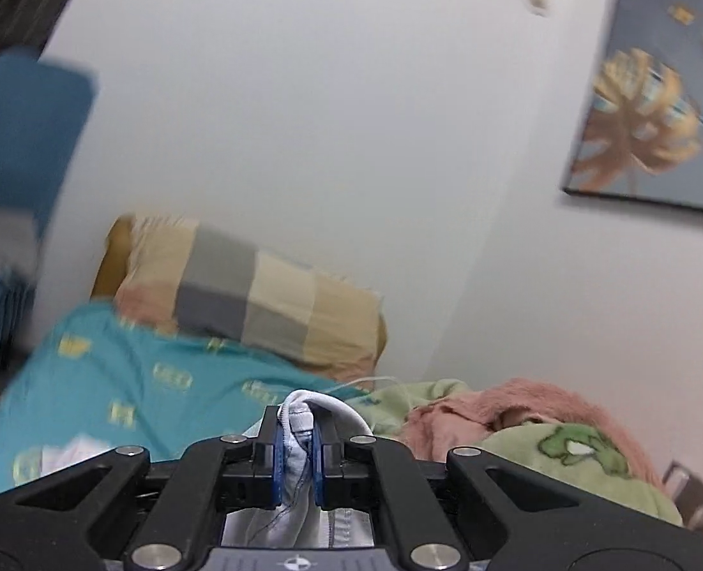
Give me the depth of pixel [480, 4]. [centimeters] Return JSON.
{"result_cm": 144.5}
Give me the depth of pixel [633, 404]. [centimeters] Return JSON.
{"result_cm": 90.6}
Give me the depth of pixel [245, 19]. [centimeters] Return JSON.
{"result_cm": 123.3}
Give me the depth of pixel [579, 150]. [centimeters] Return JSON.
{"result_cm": 130.5}
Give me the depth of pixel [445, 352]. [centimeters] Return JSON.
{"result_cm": 162.9}
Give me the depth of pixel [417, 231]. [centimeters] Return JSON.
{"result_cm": 152.9}
